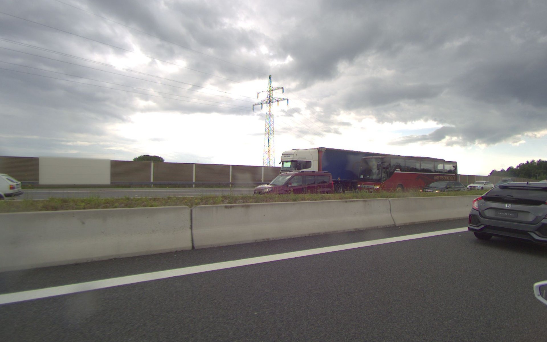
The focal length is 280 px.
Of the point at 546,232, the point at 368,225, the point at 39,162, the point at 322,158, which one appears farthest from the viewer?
the point at 39,162

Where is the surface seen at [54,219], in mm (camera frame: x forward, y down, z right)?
(4514, 717, -3559)

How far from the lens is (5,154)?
2710 centimetres

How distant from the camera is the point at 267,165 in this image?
41591 mm

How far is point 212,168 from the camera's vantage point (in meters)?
37.4

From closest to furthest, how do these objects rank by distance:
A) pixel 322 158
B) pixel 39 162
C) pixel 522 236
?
pixel 522 236
pixel 322 158
pixel 39 162

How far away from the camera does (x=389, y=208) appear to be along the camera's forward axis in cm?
864

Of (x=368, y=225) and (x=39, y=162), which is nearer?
(x=368, y=225)

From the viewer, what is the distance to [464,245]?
5013mm

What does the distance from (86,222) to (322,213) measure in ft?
16.7

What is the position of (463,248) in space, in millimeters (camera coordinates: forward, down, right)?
(5450, 1400, 3657)

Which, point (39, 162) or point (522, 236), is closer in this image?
point (522, 236)

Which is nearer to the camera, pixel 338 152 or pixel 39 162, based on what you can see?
pixel 338 152

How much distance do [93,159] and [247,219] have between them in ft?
103

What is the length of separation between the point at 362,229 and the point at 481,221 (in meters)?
2.99

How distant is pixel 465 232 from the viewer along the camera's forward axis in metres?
4.98

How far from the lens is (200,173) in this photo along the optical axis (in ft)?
120

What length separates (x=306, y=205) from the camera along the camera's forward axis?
7.06m

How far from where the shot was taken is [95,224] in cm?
476

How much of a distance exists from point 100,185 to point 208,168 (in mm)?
13672

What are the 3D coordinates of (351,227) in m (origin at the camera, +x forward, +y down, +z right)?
(7.54, 1.41, 2.04)

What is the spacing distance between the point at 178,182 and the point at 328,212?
101ft

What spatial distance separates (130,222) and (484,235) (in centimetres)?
614
